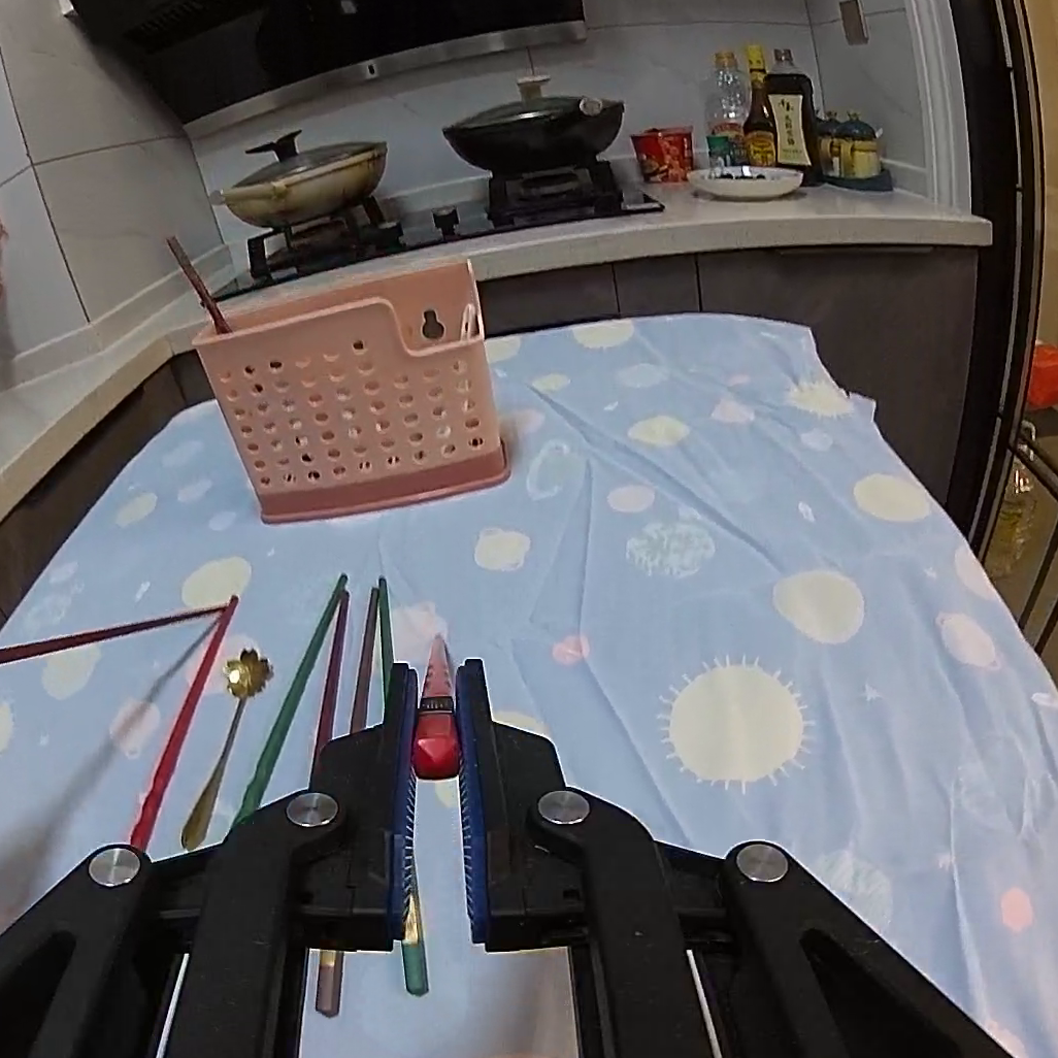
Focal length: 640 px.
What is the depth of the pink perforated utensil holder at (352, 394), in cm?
43.2
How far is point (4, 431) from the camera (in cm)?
72.4
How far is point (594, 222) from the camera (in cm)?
83.0
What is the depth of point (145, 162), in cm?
106.3
